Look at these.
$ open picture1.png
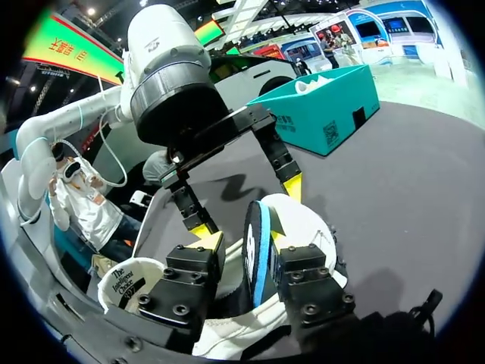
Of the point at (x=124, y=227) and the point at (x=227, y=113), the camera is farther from the point at (x=124, y=227).
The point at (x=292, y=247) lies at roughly 3in from the camera.
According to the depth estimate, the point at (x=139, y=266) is 3in from the camera.
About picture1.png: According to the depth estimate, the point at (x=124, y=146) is 79in from the camera.
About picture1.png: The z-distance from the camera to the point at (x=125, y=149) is 80in.
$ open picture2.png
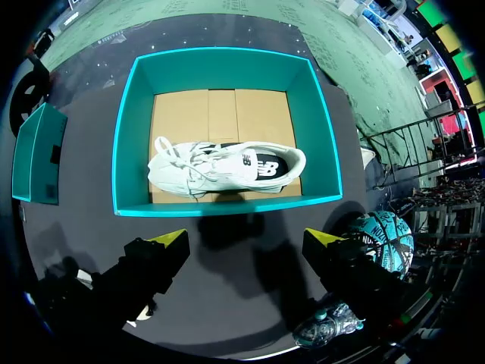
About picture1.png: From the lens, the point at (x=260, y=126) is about 5in away.
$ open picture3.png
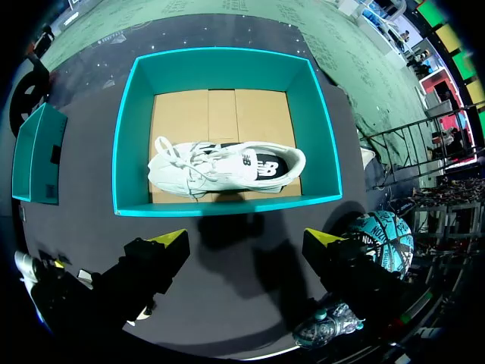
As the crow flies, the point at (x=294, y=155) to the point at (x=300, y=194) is 6in.
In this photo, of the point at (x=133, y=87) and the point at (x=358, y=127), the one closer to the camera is the point at (x=133, y=87).
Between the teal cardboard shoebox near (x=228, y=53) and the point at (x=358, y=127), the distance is 69in.
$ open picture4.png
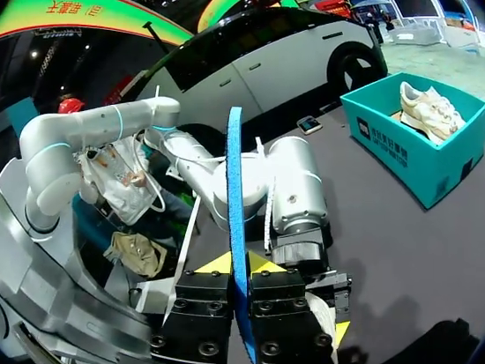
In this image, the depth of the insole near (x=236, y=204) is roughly 4in.
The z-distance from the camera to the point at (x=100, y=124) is 13in.
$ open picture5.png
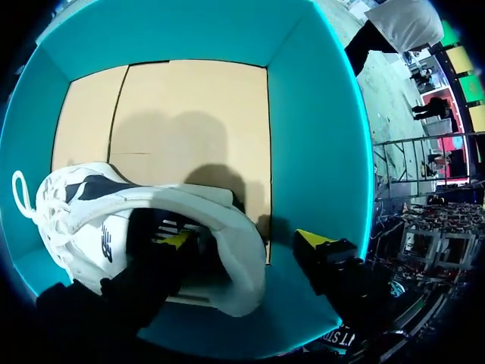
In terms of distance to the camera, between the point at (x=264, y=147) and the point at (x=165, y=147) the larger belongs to the point at (x=264, y=147).
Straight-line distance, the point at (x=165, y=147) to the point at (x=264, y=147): 5in.
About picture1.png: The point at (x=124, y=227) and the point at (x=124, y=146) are 71in apart.
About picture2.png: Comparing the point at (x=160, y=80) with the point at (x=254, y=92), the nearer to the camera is the point at (x=160, y=80).
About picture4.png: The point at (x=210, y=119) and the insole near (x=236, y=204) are 101in apart.
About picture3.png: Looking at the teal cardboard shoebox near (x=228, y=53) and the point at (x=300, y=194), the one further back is the point at (x=300, y=194).
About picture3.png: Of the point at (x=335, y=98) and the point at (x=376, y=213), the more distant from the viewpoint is the point at (x=335, y=98).
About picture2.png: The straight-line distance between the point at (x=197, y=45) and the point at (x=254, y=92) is 53in.
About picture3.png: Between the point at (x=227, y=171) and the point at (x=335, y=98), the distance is 19in.
